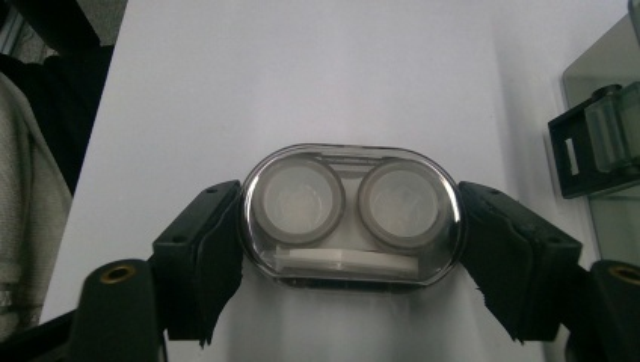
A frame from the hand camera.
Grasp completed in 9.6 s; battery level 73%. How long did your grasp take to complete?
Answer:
The grasp took 9.6 s to complete.
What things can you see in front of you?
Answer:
Clear oval case with two round compartments, greyish container with black latch, grey fabric, black gripper fingers
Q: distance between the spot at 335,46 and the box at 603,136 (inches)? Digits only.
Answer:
4
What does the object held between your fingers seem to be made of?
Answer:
It seems to be made of clear plastic.
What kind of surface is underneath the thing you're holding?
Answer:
It's above a plain white surface that looks like a tabletop.
